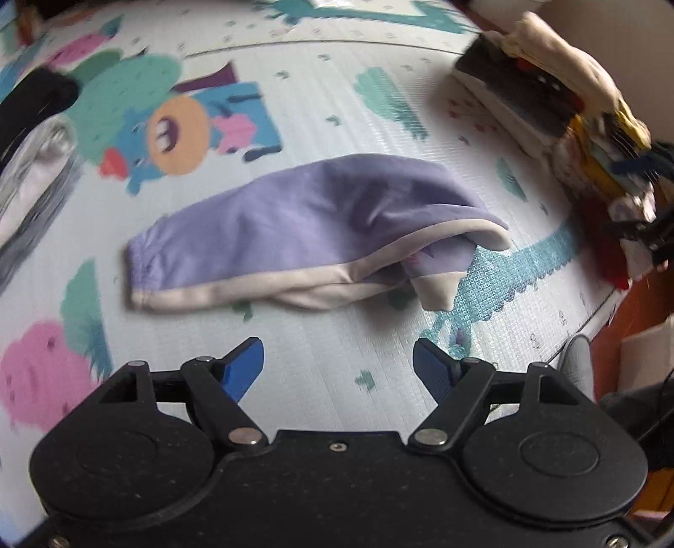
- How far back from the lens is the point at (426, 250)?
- 13.4 inches.
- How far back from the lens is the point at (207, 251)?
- 12.9 inches.
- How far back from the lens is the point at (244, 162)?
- 15.3 inches.
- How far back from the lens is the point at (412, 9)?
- 28.3 inches.
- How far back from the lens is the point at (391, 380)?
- 13.6 inches.
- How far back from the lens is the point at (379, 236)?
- 14.2 inches.
